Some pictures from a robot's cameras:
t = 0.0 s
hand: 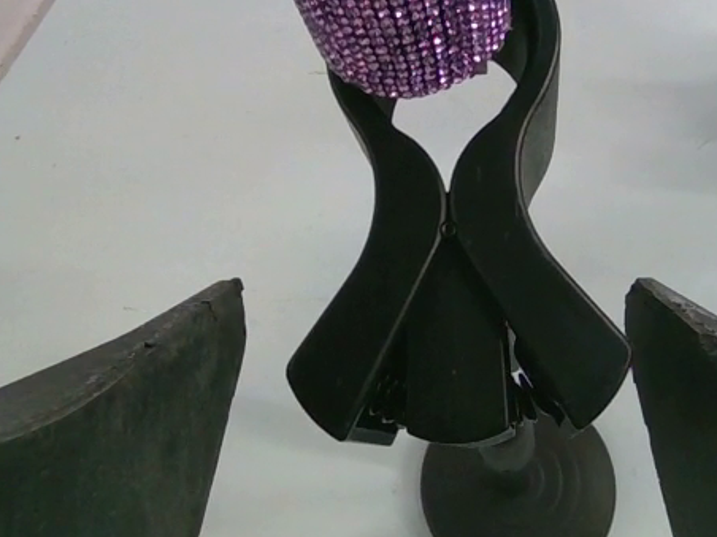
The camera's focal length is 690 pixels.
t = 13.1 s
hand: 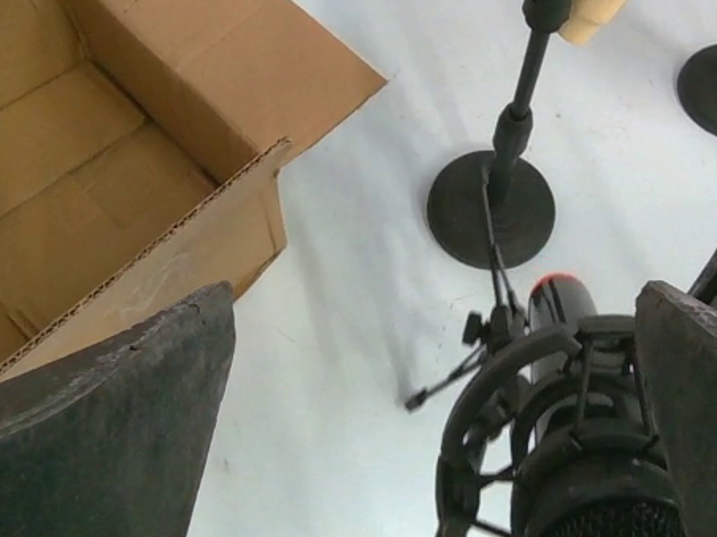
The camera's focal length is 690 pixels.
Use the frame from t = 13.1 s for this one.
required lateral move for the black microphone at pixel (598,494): right
